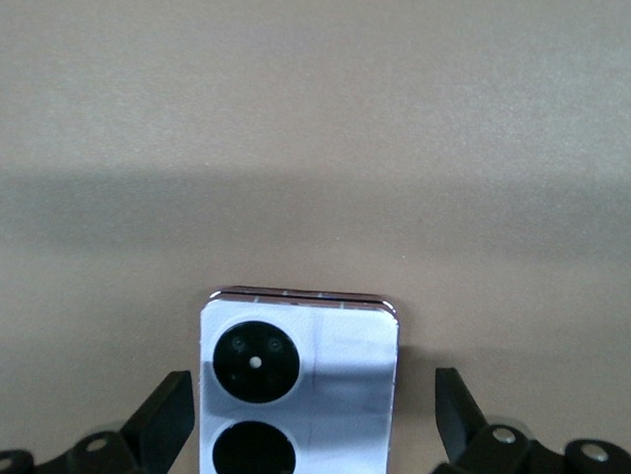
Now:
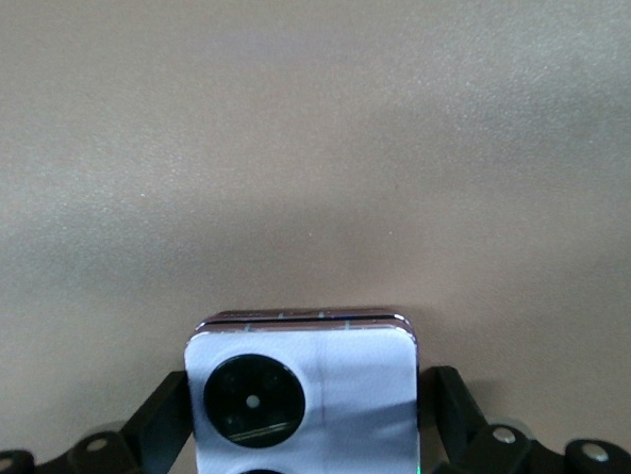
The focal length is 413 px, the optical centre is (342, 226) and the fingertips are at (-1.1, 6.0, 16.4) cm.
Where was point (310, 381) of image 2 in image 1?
[306, 350]
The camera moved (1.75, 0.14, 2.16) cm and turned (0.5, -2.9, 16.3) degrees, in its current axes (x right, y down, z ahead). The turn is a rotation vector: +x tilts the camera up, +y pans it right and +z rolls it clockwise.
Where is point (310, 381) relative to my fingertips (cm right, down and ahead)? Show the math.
Match in image 1: (306, 350)
Lens distortion: small
Without the rotation = (306, 350) rotated by (-0.5, 2.9, -16.3) degrees = (363, 356)
Parallax in x = 363 - 310 = 53 px
Pixels from centre = 363 - 342 = 21 px
Depth = (focal length * move right - pixels from centre * move ahead) / parallax = (413 * 1.75 - 21 * 2.16) / 53 = (722.75 - 45.36) / 53 = 677.39 / 53 = 12.8 cm
Right of the camera = (x - centre x) * depth / focal length = (310 - 342) * 12.8 / 413 = -1.0 cm
Down from the camera = (y - centre y) * depth / focal length = (381 - 226) * 12.8 / 413 = 4.8 cm
From the fingertips = (right, down, depth) - fingertips = (-1.0, 4.8, 12.8) - (-1.1, 6.0, 16.4) = (0.1, -1.2, -3.6) cm
Would closing now pinch that exact spot? maybe
